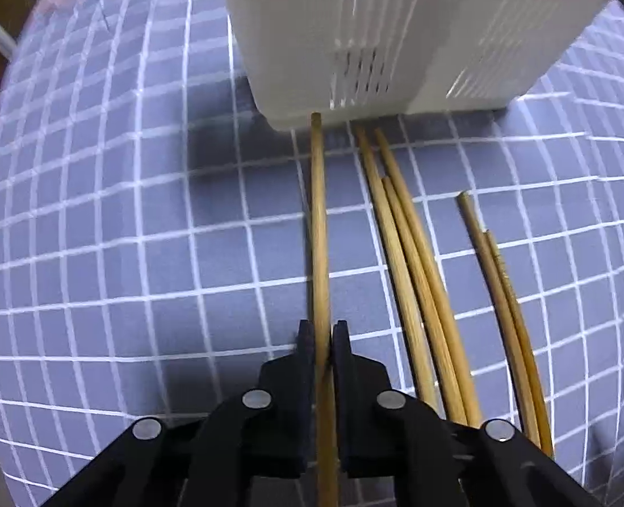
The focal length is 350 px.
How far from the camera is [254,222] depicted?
0.152 metres

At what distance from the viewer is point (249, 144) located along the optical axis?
15.8cm

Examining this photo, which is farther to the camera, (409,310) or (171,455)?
(409,310)

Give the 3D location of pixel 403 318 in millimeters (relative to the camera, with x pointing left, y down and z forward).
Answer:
(-39, 28, 144)

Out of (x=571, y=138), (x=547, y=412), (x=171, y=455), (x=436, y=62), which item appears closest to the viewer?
(x=171, y=455)

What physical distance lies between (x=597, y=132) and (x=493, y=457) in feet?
0.702

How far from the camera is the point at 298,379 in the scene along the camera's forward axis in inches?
3.68

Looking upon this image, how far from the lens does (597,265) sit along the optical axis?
5.78 inches

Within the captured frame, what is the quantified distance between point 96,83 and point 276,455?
0.219 m

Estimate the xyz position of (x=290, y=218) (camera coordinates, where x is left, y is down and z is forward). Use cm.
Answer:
(0.9, -1.5, 15.2)

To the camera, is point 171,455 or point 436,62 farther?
point 436,62

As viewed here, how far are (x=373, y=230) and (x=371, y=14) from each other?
0.296 feet

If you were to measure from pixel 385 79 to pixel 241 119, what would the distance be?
7.4 centimetres

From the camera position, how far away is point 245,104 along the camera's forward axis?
16.1 cm

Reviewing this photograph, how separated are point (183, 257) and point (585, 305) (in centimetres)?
20.5

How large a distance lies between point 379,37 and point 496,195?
3.87 inches

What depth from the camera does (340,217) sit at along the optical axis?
0.152 m

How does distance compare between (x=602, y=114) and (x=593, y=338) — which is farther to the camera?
(x=602, y=114)

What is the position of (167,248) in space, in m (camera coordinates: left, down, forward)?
(0.066, -0.002, 0.151)

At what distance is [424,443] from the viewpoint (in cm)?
6.5

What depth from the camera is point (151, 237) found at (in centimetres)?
15.2

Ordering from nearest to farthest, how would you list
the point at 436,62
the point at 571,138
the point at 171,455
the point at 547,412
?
1. the point at 171,455
2. the point at 436,62
3. the point at 547,412
4. the point at 571,138

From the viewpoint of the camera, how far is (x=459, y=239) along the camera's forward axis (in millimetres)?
150
